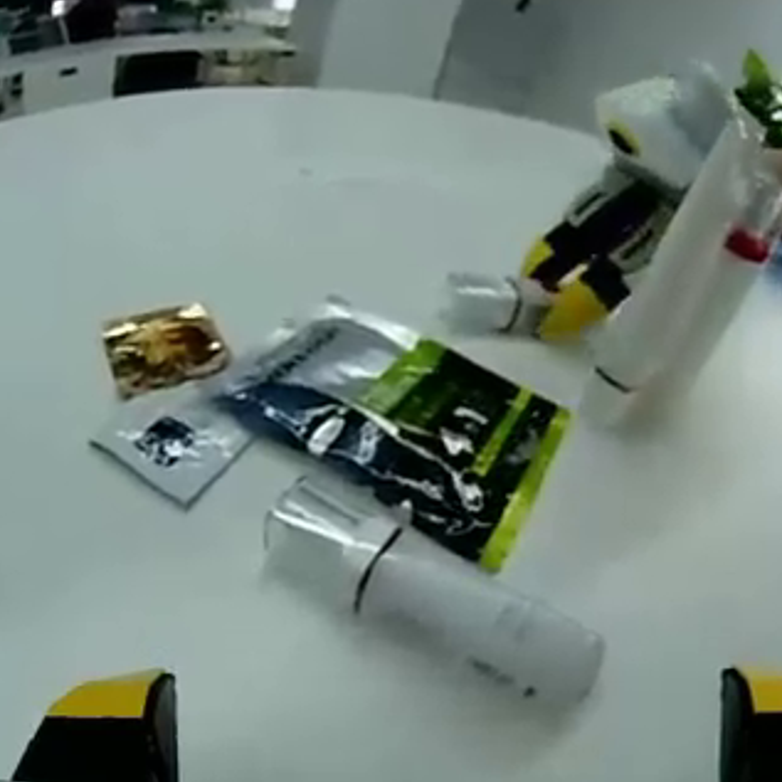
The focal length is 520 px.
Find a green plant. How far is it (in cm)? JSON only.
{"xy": [763, 94], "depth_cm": 67.9}
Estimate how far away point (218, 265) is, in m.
0.31
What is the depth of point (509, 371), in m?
0.30
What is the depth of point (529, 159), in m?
0.73
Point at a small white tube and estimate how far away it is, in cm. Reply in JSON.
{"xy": [336, 543], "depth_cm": 16.7}
